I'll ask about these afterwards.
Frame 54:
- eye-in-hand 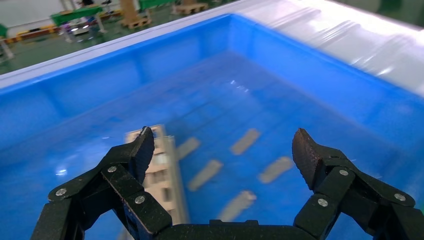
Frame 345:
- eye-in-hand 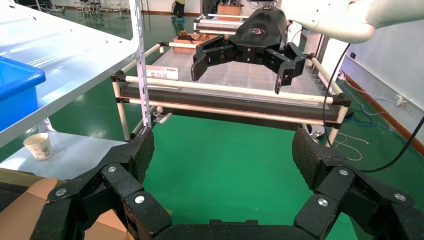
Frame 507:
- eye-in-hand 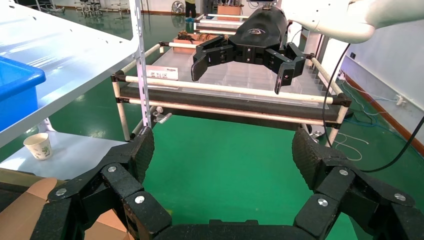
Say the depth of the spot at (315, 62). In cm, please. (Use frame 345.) I'd say 133.7 centimetres.
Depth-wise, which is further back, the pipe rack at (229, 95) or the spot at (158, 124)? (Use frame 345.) The pipe rack at (229, 95), I'd say.
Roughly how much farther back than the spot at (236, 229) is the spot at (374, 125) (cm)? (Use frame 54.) Roughly 22.5 centimetres.
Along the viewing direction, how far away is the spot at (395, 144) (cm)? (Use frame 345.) About 209.9 centimetres.
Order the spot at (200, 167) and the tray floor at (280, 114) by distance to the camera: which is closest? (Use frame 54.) Pretty sure it's the spot at (200, 167).
